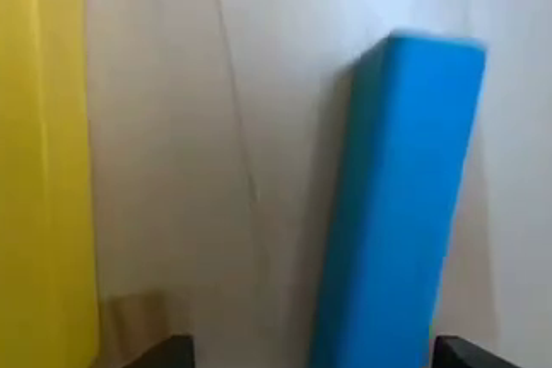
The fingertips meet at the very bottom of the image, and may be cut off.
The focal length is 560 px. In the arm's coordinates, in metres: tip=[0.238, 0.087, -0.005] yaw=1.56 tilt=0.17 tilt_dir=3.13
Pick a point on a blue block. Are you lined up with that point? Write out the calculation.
Blue block: at (419, 72)
Going straight down, the gripper lands at: (312, 360)
Error right in the image ≈ 0.012 m
Error up in the image ≈ 0.051 m
Image right, in the arm's axes = (cos(yaw), sin(yaw)) = (cos(1.56), sin(1.56)) = (0.011, 1.000)
Image up, in the arm's axes = (-sin(yaw), cos(yaw)) = (-1.000, 0.011)
Move = error right * image right + error up * image up = 0.012 * (0.011, 1.000) + 0.051 * (-1.000, 0.011) = (-0.051, 0.013) m
New position = tip + move = (0.238, 0.087) + (-0.051, 0.013) = (0.187, 0.100) m
Distance to move = sqrt((-0.051)^2 + 0.013^2) = 0.053 m
Lined up (within 0.02 m)? 0.053 >= 0.02, so no
